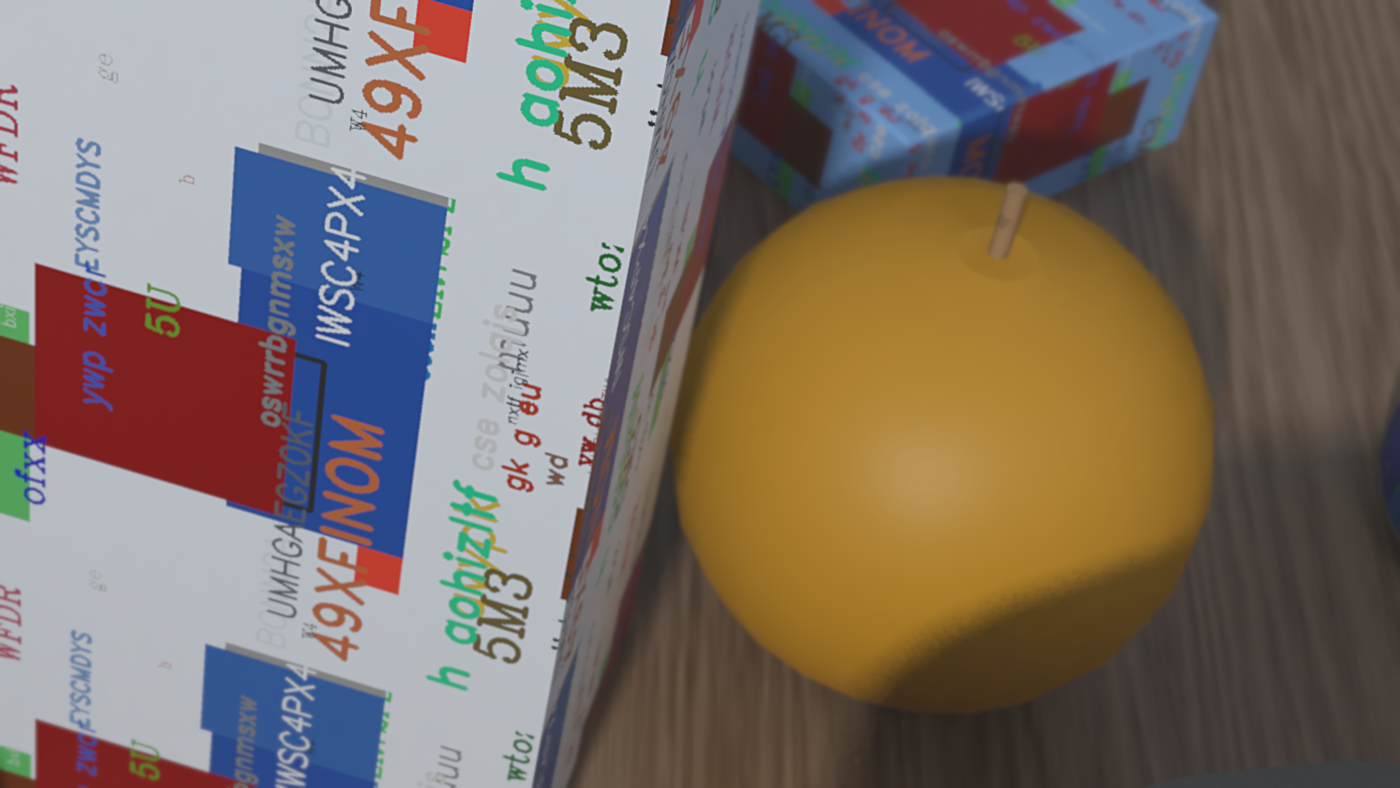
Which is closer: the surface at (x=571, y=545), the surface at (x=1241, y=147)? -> The surface at (x=571, y=545)
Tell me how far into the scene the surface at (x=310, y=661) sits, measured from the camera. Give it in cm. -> 30 centimetres
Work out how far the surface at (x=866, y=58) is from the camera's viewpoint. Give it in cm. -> 43 centimetres
